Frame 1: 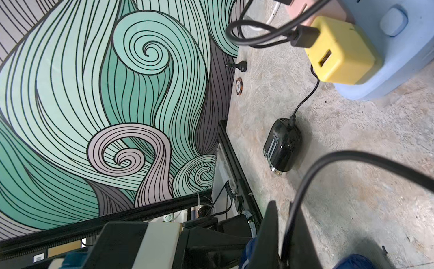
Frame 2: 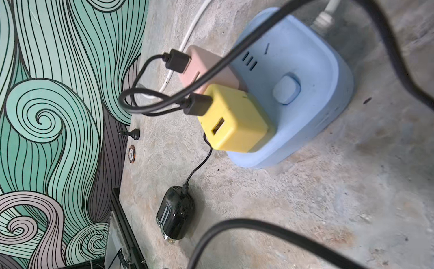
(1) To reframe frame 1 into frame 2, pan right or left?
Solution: right
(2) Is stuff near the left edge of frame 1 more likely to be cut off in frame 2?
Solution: yes
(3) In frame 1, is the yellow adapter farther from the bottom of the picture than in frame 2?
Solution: yes
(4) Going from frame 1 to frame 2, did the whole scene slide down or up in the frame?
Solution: down
